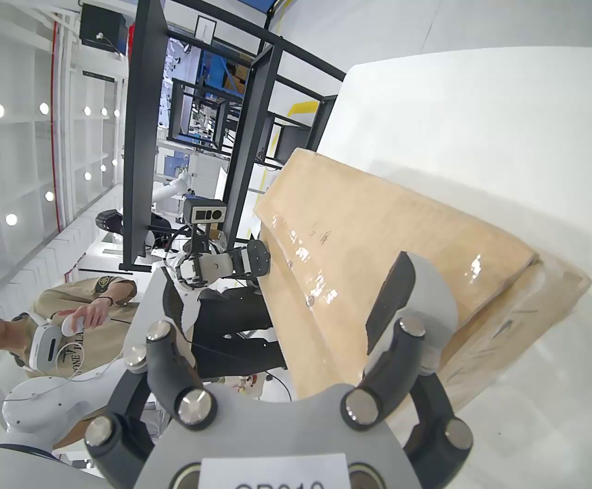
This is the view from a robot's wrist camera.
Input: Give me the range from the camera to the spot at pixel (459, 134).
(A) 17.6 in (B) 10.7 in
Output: (B) 10.7 in
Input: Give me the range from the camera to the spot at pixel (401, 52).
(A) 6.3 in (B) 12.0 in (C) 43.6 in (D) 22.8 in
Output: (C) 43.6 in
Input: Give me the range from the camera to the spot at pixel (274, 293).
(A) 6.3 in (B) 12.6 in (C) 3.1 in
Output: (B) 12.6 in
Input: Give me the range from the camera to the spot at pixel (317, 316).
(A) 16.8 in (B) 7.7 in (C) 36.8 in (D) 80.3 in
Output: (B) 7.7 in
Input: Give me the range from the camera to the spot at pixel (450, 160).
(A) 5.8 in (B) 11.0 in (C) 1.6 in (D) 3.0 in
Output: (B) 11.0 in
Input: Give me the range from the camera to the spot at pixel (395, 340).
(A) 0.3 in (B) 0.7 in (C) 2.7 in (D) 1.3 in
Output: (C) 2.7 in
